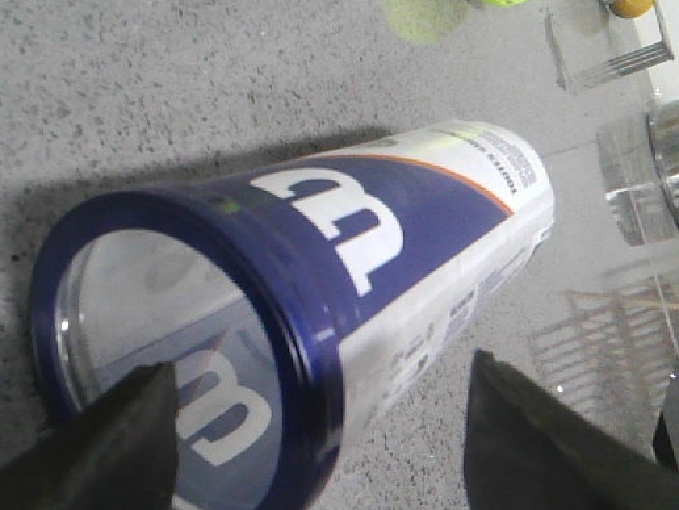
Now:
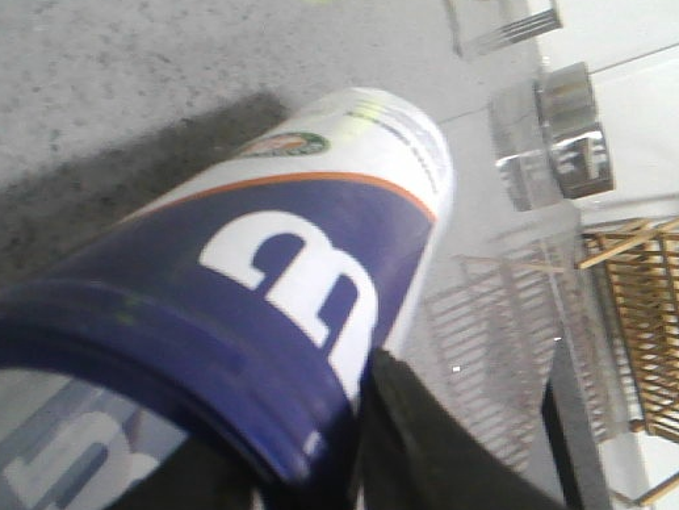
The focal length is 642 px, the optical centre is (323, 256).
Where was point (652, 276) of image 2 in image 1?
out of view
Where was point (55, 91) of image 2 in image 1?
[217, 120]
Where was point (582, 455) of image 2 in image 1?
out of view
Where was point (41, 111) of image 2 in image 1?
[207, 135]
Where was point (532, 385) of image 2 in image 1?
[643, 419]
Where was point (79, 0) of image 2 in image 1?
[234, 49]
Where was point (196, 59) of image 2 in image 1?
[321, 95]
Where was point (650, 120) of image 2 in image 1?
out of view
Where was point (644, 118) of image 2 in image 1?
out of view
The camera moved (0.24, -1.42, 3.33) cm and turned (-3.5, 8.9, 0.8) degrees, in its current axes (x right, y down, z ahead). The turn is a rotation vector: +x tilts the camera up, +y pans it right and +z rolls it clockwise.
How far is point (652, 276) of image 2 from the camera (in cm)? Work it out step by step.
Same point in image 1: out of view, so can't triangulate
Estimated depth ≈ 121.6 cm
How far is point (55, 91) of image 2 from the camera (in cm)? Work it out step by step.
Same point in image 1: (217, 120)
Lens distortion: small
With the camera's turn undone = (217, 120) rotated by (3.5, -8.9, -0.8) degrees = (106, 74)
Parallax in x = 106 - 55 = 51 px
Pixels from centre = 106 - 323 = -217 px
Depth = (focal length * move right - pixels from centre * move ahead) / parallax = (642 * 0.24 - (-217) * 3.33) / 51 = (154.08 - (-722.61)) / 51 = 876.69 / 51 = 17.2 cm
